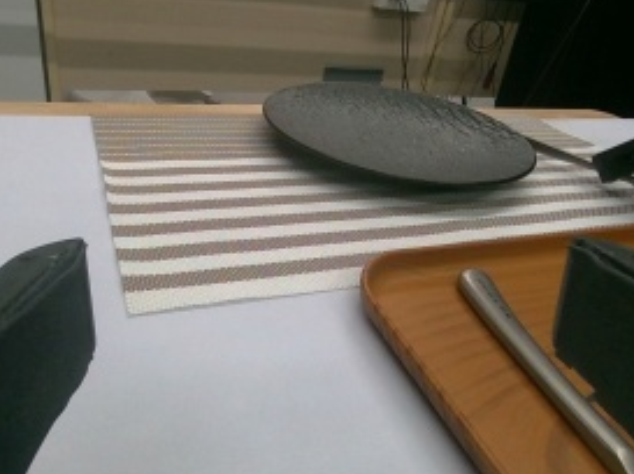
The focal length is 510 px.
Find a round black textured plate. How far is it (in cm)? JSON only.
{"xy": [398, 133], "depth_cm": 41.7}
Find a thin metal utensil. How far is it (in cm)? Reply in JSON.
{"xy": [621, 458], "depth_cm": 16.3}
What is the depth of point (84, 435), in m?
0.158
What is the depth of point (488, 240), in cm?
29.6
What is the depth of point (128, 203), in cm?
28.4
